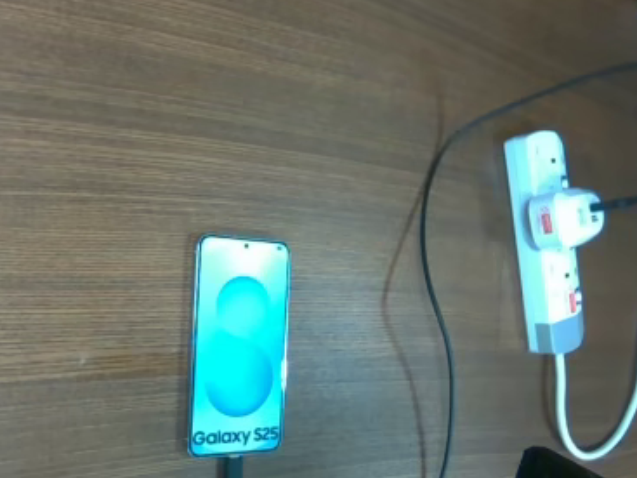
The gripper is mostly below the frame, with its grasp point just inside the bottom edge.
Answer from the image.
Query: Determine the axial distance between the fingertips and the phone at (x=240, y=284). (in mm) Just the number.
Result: 271
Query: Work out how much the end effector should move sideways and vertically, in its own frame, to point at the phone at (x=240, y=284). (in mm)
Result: 3 left / 100 down
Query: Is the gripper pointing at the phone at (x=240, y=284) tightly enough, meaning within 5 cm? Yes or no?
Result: no
